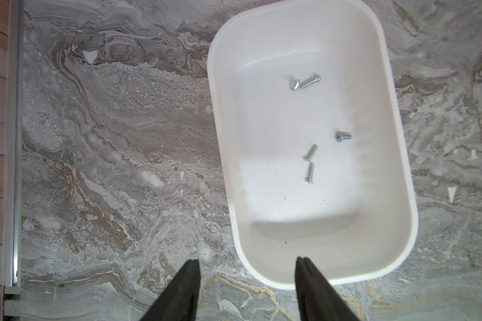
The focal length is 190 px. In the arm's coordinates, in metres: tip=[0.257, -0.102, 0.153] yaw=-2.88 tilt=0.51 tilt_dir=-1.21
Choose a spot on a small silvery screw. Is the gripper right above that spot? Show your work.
Small silvery screw: at (311, 164)
Spot straight below the gripper: (253, 206)
Offset right in the picture ≈ 0.068 m
Offset up in the picture ≈ 0.047 m
Picture right, in the arm's axes = (cos(yaw), sin(yaw)) = (cos(-2.88), sin(-2.88)) = (-0.966, -0.259)
Picture up, in the arm's axes = (-sin(yaw), cos(yaw)) = (0.259, -0.966)
Move = offset right · picture right + offset up · picture up = 0.068 · (-0.966, -0.259) + 0.047 · (0.259, -0.966) = (-0.054, -0.063) m
Target = tip + move = (0.257, -0.102) + (-0.054, -0.063) = (0.203, -0.165) m
Length of the move = √((-0.054)² + (-0.063)²) = 0.083 m
Lined up (within 0.02 m)? 0.083 ≥ 0.02, so no
